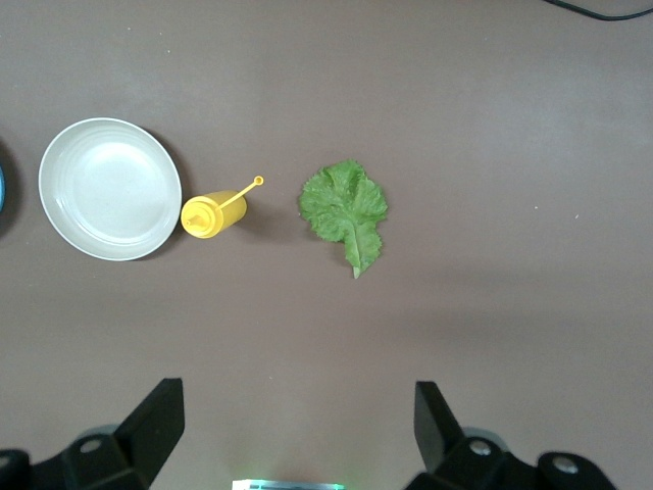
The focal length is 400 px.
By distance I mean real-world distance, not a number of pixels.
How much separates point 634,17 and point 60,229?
847 mm

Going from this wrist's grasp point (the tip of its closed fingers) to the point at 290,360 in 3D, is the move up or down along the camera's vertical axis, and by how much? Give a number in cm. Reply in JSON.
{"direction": "down", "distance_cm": 12.2}

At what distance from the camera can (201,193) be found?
57.4 centimetres

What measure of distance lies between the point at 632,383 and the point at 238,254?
0.672 m

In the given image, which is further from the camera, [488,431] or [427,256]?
[488,431]

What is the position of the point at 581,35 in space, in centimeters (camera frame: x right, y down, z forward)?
(34.5, -29.0, 53.6)

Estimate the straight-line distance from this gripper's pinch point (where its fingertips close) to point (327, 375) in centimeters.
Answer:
49.4

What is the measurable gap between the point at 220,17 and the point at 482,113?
382 mm

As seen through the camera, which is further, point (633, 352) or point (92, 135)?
point (633, 352)

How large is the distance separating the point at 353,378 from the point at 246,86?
470mm

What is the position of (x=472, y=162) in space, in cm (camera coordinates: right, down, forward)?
(20.8, -12.1, 57.0)

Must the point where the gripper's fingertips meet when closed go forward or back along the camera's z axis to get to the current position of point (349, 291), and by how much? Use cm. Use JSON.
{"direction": "forward", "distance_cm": 44.3}

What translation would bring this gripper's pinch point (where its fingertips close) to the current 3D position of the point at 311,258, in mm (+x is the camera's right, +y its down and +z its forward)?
(-16, -42, 433)

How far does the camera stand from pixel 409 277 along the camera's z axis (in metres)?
0.604

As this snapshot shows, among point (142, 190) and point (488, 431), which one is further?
point (488, 431)

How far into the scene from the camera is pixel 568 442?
0.666m

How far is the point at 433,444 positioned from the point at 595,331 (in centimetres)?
64.3

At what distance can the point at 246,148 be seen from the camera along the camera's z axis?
1.844ft

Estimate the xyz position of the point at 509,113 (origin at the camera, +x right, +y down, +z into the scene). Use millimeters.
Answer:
(256, -188, 556)

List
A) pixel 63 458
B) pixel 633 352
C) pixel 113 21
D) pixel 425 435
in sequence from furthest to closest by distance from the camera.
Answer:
1. pixel 633 352
2. pixel 113 21
3. pixel 425 435
4. pixel 63 458

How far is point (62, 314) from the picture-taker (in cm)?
61.0

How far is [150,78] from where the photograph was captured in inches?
21.27

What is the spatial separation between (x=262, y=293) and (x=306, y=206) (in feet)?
0.495

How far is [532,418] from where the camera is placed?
0.656 m

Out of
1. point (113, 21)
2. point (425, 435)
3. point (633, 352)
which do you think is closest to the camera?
point (425, 435)

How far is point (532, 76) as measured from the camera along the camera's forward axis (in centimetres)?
54.6

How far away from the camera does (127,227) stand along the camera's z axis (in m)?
0.577
